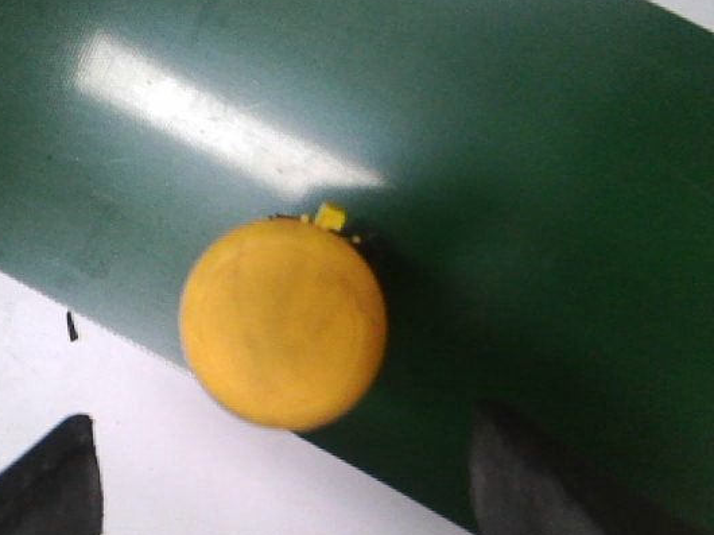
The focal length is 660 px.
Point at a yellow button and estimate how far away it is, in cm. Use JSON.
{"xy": [284, 324], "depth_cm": 11.9}
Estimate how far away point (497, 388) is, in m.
0.19
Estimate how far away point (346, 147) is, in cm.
18.8
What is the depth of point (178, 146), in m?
0.20
